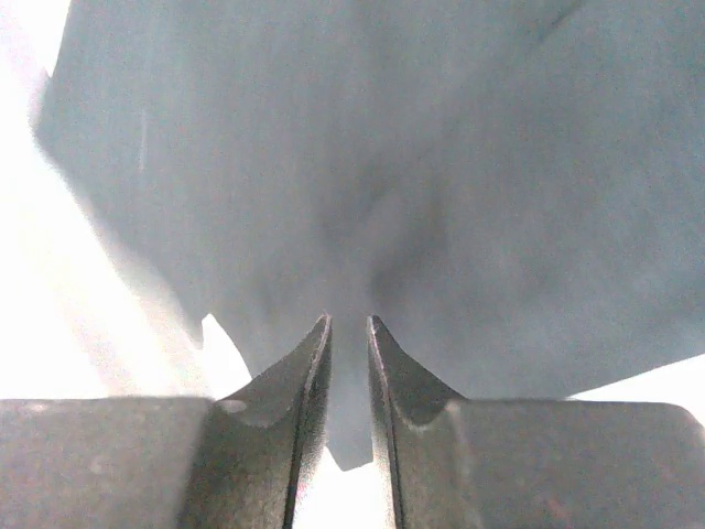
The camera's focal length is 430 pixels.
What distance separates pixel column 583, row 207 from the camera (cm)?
Estimated at 13.7 cm.
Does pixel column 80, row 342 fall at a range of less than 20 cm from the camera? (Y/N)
N
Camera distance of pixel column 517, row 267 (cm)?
Estimated at 15.4 cm.
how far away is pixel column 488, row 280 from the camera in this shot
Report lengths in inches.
The depth is 6.3 in.
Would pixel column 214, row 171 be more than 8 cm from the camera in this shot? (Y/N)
Y
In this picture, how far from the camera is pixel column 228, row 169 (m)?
About 0.179 m from the camera.
